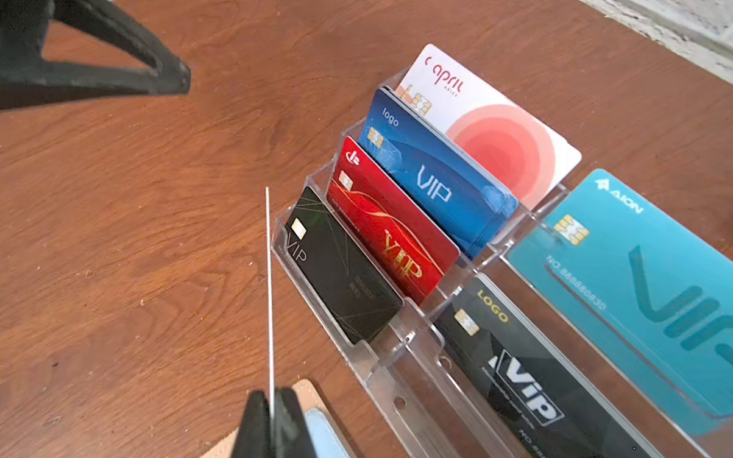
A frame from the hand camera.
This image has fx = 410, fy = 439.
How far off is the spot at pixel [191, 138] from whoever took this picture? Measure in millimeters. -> roughly 322 millimeters
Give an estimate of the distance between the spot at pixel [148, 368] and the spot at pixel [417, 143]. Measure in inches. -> roughly 7.8 inches
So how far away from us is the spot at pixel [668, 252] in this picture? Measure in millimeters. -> roughly 196 millimeters
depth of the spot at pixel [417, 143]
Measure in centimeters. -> roughly 23.0 centimeters
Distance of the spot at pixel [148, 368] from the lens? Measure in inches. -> roughly 9.2 inches
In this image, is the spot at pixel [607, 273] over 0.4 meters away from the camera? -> nope
